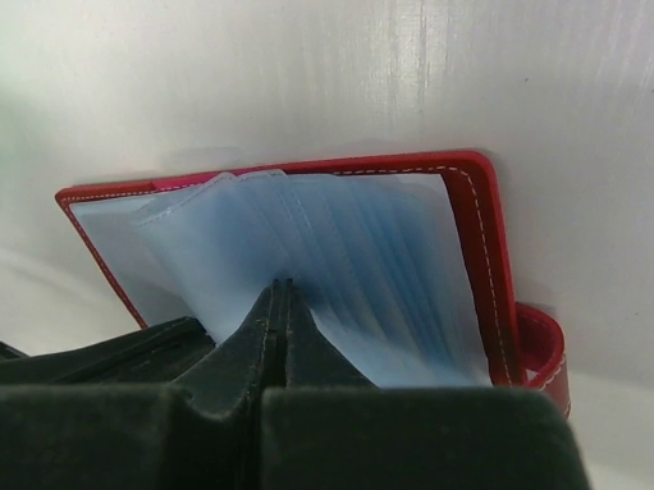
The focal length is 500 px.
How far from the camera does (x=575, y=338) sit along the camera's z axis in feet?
0.391

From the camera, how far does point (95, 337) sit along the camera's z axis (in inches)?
10.30

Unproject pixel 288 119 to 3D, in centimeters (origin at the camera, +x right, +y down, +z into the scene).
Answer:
(-0.9, -3.0, 11.9)

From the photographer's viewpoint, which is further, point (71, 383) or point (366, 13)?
point (71, 383)

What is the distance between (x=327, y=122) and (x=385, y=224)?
0.027 m

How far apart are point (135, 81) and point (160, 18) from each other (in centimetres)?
2.3

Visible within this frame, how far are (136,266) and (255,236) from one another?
70 mm

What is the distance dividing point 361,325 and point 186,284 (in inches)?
2.34

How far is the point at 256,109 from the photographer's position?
4.78 inches

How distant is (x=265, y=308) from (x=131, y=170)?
0.073 meters

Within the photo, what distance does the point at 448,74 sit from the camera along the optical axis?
9.6 centimetres

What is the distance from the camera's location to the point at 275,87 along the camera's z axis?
4.55 inches

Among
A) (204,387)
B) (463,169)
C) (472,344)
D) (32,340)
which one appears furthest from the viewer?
(32,340)

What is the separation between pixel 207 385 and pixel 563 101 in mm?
77

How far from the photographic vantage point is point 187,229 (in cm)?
14.8

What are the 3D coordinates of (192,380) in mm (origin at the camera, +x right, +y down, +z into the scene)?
(-22, 22, 81)

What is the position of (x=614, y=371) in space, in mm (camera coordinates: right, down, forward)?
(67, 29, 120)

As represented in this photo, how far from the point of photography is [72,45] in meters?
0.138

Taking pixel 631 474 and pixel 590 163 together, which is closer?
pixel 590 163

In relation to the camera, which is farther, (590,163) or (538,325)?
(538,325)

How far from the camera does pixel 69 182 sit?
7.17 inches

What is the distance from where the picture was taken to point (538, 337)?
0.120 m

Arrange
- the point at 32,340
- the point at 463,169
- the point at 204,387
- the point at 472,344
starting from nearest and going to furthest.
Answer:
the point at 204,387 → the point at 463,169 → the point at 472,344 → the point at 32,340
